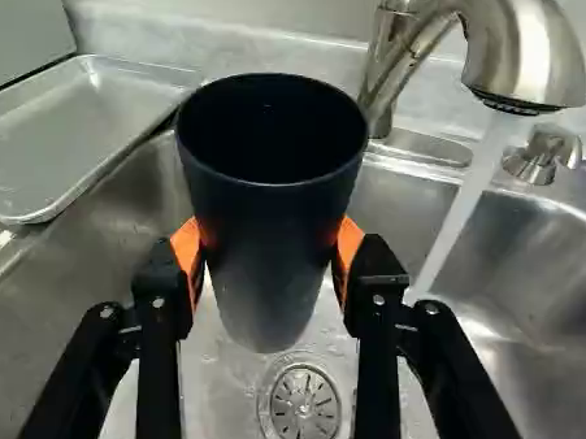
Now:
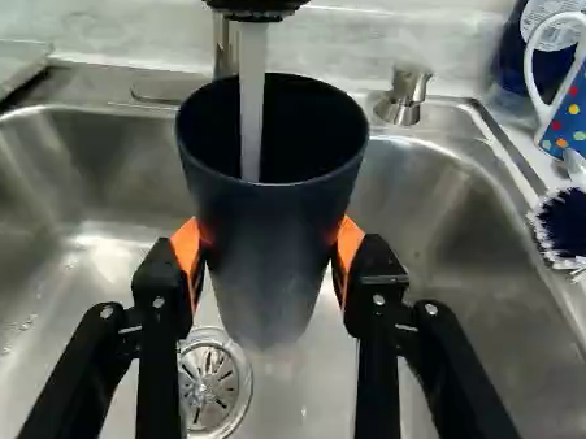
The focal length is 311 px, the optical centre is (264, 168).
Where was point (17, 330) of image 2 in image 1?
hidden
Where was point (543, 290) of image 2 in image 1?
out of view
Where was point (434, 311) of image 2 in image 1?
on the gripper
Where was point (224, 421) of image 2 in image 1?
out of view
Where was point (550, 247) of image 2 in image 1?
out of view
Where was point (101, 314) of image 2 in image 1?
on the gripper
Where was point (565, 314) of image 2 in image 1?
out of view
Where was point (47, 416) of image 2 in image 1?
on the gripper
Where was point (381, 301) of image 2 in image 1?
on the gripper
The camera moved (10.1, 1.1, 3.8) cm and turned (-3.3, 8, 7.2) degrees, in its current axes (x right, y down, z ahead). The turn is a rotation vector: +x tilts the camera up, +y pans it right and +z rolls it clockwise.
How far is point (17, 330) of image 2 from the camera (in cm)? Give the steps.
In image 1: hidden, so can't triangulate
Depth by eye ≈ 36.0 cm
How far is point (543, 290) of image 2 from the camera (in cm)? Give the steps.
In image 1: out of view, so can't triangulate
Depth by eye ≈ 22.7 cm
